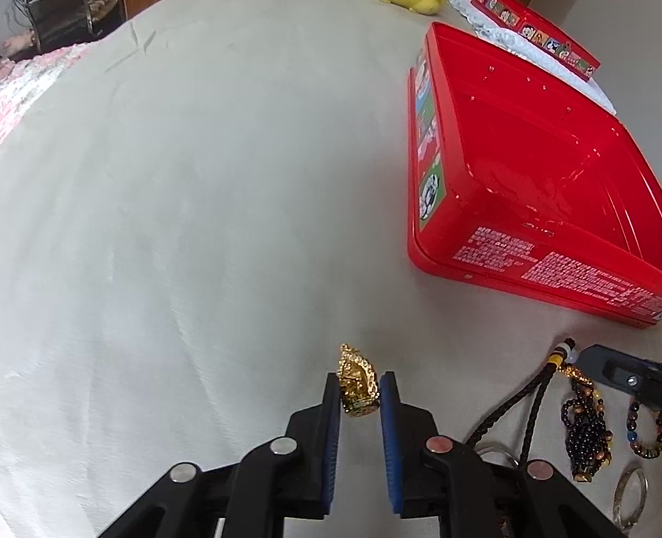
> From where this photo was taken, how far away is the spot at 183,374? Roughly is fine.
I'd say 13 centimetres.
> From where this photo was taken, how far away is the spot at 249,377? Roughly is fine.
I'd say 13 centimetres.
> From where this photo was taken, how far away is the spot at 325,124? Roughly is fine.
I'd say 22 centimetres.
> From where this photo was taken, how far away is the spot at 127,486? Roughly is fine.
I'd say 10 centimetres.
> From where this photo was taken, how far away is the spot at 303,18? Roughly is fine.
I'd say 32 centimetres.
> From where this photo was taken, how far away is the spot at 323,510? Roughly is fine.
I'd say 6 centimetres.
